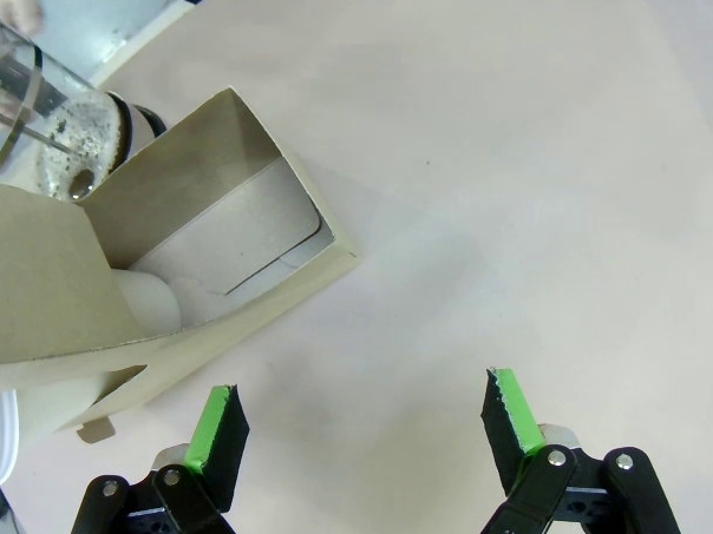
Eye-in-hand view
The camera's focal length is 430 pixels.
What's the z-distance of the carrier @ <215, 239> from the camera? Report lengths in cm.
It's about 25.7 cm away.
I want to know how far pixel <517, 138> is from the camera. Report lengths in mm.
I'd estimate 238 mm.
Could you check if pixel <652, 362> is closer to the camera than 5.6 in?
no
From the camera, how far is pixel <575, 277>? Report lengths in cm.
Depth: 22.5 cm.
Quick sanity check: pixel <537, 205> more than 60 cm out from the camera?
no
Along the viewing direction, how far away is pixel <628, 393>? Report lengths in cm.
Around 21.2 cm.
